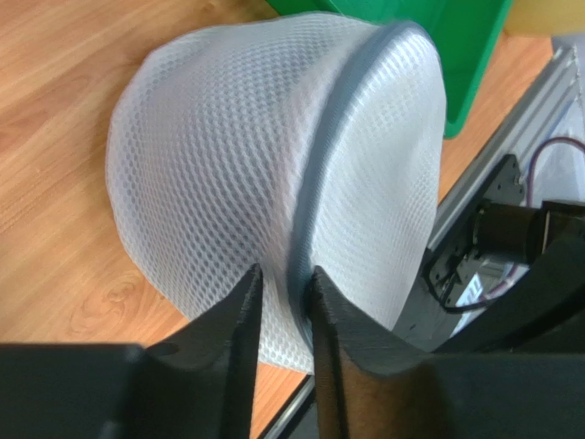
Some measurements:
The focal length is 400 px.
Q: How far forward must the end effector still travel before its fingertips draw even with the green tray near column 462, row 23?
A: 26.1 centimeters.
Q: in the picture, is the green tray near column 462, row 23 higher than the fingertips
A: Yes.
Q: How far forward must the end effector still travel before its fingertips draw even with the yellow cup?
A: 33.7 centimeters.
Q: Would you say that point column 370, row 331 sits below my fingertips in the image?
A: Yes.
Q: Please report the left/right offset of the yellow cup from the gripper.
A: Right 24.5 centimeters.
